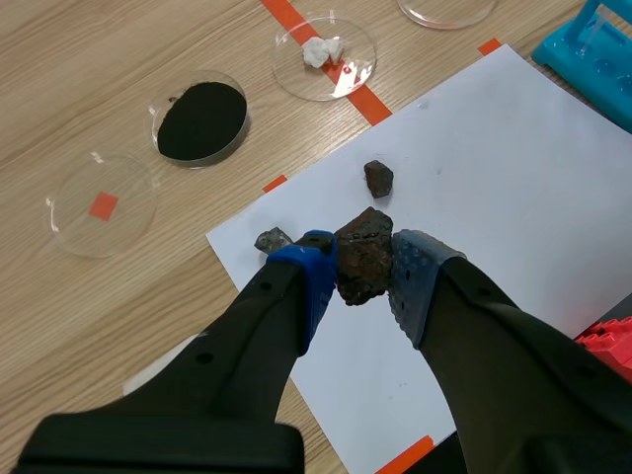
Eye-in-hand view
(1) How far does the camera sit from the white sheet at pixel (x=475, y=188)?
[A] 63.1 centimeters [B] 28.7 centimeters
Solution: B
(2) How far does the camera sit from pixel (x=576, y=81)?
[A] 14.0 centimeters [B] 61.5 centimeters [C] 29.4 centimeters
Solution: C
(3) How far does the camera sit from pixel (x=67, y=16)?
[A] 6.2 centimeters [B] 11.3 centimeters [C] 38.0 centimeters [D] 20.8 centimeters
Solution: C
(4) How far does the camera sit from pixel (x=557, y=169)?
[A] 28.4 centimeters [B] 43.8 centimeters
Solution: A
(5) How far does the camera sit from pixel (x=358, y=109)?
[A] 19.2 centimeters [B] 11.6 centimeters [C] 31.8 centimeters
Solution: C
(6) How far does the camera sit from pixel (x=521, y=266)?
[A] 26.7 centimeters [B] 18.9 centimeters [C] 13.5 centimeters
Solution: A
